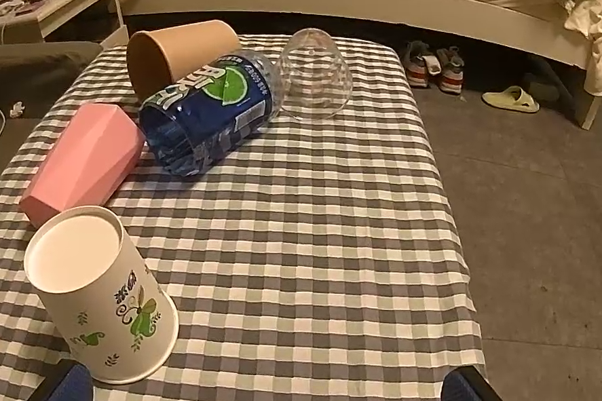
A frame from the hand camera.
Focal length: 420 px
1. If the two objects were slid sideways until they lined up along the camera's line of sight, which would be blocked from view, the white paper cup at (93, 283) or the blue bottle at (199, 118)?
the blue bottle
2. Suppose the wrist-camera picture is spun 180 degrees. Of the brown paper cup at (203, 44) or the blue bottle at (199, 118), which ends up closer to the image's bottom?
the brown paper cup
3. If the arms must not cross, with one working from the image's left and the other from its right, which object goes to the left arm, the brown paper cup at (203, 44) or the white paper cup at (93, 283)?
the white paper cup
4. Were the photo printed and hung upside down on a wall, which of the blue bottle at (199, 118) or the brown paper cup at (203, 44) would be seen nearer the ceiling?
the blue bottle
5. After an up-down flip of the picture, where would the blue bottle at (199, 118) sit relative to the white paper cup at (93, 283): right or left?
right
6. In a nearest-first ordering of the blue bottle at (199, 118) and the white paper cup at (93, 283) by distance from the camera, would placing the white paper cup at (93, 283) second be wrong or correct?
wrong
